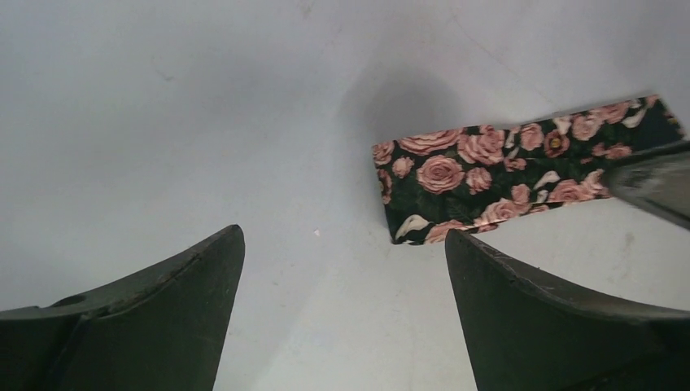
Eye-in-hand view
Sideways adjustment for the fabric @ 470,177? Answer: From here, 7.0cm right.
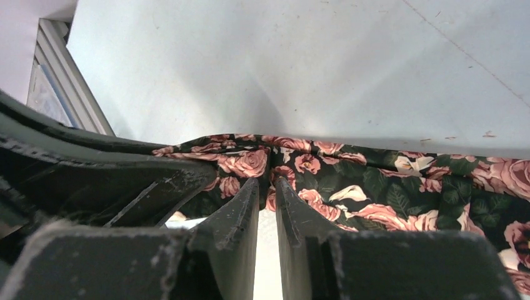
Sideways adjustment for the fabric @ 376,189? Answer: From here, 6.2cm right.
